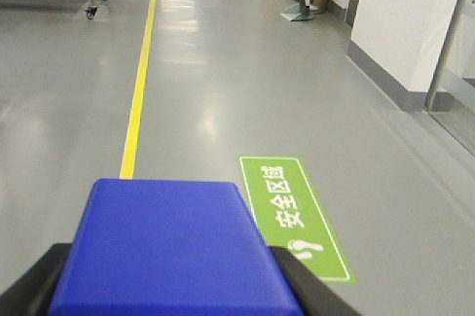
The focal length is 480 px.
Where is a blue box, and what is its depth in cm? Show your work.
Location: (175, 312)
Edges: (54, 294), (292, 294)
Size in the image = 292 - 54 = 238 px
Physical size: about 4.5 cm
Distance from the camera = focal length * physical size / size in the image = 480 * 4.5 / 238 = 9.1 cm
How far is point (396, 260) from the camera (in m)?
1.592
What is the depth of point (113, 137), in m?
2.256
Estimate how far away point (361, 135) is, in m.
2.366
